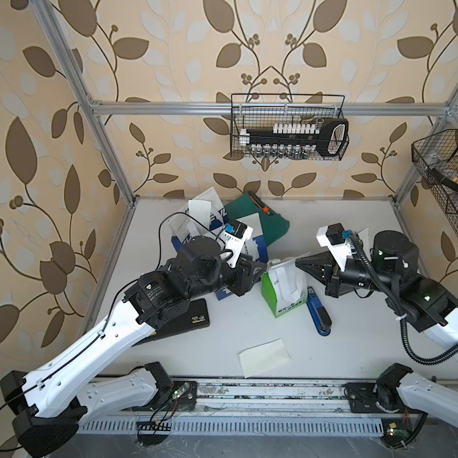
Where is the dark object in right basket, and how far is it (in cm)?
(436, 174), 77.4 cm
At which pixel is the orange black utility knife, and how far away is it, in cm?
(252, 195), 110.2 cm
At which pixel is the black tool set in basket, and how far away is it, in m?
(329, 136), 0.854 m
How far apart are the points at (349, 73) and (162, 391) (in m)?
1.02
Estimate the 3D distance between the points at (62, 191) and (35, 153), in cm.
13.6
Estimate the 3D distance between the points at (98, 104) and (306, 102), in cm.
68.4
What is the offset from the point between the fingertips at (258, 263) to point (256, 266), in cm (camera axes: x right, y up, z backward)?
-0.8, 0.2, 6.7
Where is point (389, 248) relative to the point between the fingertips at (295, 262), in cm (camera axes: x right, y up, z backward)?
13.5, 4.2, 14.6
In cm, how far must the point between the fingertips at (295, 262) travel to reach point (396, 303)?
21.3
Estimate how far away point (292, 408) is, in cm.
74.2
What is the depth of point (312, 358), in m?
0.82
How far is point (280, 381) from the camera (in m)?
0.79
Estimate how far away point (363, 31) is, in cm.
78.6
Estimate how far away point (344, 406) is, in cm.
75.2
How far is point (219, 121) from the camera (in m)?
0.98
